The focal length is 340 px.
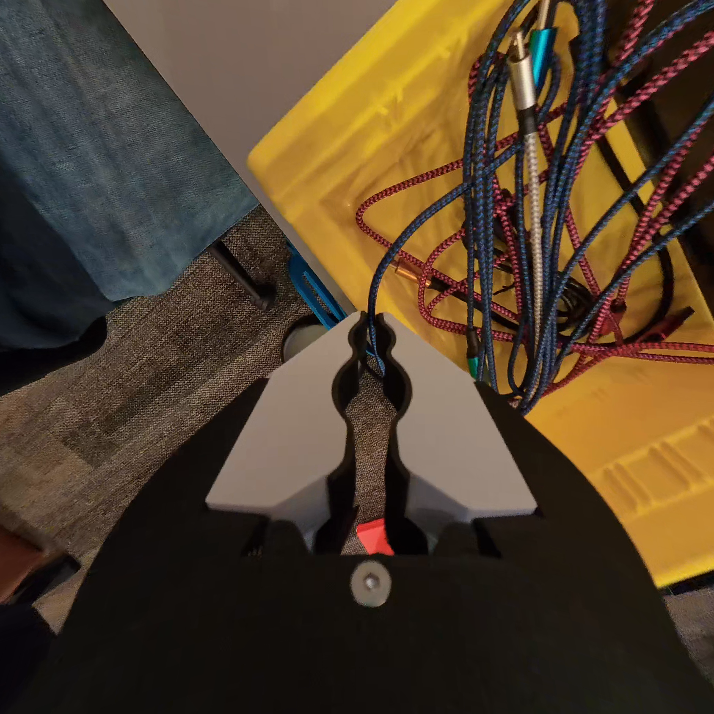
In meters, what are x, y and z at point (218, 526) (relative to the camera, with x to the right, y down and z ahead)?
(-0.024, 0.030, 0.062)

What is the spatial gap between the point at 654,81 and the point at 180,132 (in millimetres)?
276

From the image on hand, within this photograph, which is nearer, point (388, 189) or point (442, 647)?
point (442, 647)

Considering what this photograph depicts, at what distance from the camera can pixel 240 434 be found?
80 mm

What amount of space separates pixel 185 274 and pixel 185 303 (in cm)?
8.1

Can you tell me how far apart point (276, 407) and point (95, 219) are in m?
0.27

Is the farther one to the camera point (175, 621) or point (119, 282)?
point (119, 282)

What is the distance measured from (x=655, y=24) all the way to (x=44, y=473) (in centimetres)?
176.0

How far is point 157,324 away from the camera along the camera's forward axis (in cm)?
99.9

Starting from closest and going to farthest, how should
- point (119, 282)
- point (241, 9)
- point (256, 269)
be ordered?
point (241, 9) → point (119, 282) → point (256, 269)

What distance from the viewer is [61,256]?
27.3cm

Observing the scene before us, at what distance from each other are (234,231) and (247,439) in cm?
90.4

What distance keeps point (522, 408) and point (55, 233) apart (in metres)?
0.34

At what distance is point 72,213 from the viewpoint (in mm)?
255

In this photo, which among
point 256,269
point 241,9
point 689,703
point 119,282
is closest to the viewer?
point 689,703

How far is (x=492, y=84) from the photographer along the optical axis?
0.11 metres

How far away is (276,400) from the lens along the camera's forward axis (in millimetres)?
89

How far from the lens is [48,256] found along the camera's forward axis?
0.27m

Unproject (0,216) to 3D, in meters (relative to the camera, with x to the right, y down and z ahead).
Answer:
(-0.240, -0.095, 0.238)

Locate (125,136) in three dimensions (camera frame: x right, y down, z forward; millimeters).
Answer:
(-160, -153, 239)

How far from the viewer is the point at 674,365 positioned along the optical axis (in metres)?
0.19

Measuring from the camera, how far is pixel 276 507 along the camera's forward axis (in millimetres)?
65
